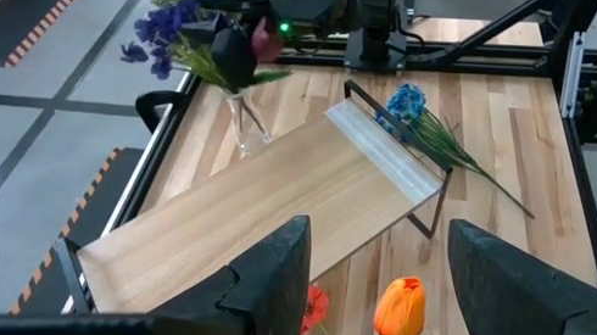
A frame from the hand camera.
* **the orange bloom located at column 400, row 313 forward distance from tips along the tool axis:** 112 mm
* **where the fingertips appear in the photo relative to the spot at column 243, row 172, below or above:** below
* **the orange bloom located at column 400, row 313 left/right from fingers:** right 22 mm
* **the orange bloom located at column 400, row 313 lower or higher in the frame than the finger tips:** lower
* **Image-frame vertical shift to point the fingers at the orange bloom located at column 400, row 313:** down
